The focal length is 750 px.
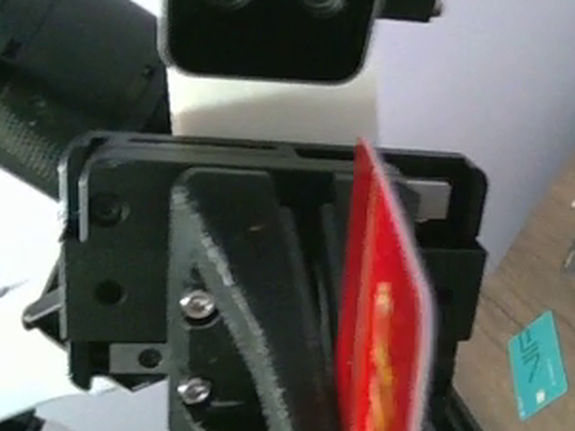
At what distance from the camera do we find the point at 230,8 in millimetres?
154

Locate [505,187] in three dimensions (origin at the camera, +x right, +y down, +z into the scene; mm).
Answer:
(231, -29, 774)

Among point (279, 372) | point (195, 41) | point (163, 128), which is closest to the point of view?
point (279, 372)

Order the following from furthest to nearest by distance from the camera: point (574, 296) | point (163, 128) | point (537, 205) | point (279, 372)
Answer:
point (537, 205) > point (574, 296) > point (163, 128) > point (279, 372)

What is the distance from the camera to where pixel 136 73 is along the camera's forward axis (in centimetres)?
23.3

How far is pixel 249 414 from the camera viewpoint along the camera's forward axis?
156 millimetres

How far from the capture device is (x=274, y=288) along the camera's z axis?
0.131 m

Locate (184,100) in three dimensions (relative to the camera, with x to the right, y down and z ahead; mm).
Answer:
(-24, -28, 182)

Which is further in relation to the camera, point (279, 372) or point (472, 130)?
point (472, 130)

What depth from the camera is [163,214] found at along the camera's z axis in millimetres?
166

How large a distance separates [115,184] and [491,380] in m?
0.552

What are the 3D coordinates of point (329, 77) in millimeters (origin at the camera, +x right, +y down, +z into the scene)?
(10, -31, 168)

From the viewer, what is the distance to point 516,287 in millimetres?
678

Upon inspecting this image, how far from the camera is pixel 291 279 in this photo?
13.3cm

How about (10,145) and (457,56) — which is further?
(457,56)

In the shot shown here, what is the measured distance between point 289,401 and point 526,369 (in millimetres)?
544

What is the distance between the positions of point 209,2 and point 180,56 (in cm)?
1.5

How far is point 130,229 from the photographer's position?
16.7 centimetres

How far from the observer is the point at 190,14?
0.155 meters

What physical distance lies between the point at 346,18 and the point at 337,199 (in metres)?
0.038

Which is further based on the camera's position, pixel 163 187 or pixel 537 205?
pixel 537 205

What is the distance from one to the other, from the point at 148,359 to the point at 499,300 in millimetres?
560
